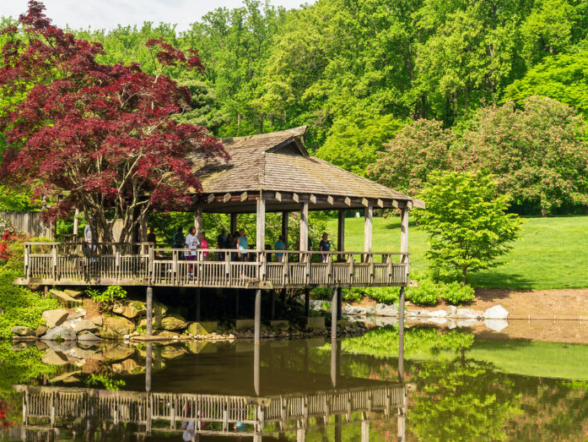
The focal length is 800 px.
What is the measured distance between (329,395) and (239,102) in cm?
5514

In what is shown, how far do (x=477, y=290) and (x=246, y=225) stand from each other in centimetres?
1114

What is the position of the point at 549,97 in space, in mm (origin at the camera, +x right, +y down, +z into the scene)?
(15863, -7659, 53621)

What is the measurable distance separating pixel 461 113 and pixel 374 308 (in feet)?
102

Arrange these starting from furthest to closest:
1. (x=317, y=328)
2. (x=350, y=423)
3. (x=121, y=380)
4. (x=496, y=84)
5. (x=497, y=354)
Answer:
(x=496, y=84), (x=317, y=328), (x=497, y=354), (x=121, y=380), (x=350, y=423)

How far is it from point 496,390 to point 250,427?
20.6 ft

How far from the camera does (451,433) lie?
42.6 feet

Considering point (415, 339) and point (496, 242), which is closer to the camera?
point (415, 339)

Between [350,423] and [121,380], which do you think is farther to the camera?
[121,380]

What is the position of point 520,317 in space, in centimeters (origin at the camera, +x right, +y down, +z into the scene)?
(926, 403, 3440)

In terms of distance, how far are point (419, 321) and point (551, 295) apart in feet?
22.3

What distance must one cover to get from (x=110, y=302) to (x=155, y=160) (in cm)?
510

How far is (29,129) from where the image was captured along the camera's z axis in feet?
82.2

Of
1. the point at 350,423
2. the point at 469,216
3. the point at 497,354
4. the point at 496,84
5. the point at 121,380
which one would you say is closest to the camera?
the point at 350,423

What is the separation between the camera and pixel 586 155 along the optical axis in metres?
48.8

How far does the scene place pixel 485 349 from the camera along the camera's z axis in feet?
79.2

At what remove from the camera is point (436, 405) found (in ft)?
49.8

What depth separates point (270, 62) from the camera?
68458 mm

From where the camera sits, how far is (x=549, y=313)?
34.7m

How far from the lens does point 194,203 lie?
2517 cm

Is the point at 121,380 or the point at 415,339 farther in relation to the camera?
the point at 415,339

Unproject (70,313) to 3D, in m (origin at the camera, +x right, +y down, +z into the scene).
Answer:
(-6.95, 2.88, 24.06)

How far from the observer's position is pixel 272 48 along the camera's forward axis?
71.6 meters
